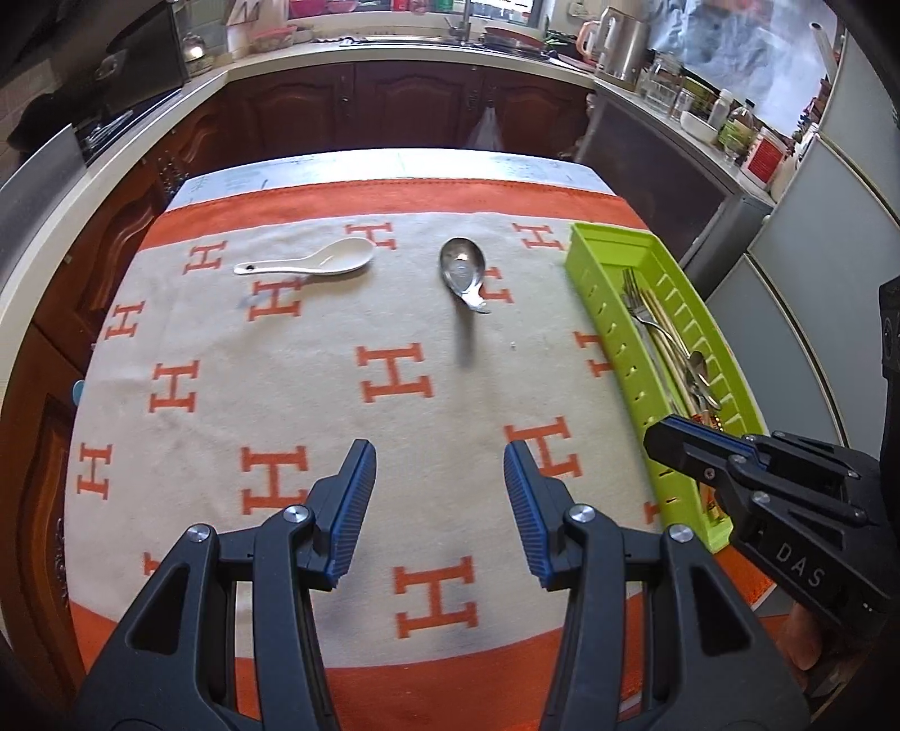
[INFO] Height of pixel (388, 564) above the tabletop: 0.0 centimeters
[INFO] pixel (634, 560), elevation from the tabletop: 13.8 centimeters
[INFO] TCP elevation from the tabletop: 8.0 centimeters
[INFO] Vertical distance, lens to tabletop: 20.8 centimeters
